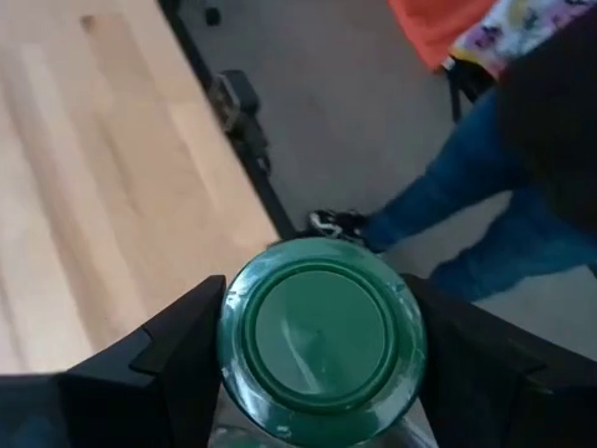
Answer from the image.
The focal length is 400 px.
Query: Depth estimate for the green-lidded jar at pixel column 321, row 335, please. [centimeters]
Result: 8.2
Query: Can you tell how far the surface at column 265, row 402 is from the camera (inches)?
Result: 3.1
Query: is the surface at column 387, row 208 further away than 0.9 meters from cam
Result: yes
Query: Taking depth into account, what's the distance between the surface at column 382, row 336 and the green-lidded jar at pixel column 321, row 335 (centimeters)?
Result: 1.2
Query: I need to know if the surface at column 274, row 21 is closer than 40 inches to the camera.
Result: no
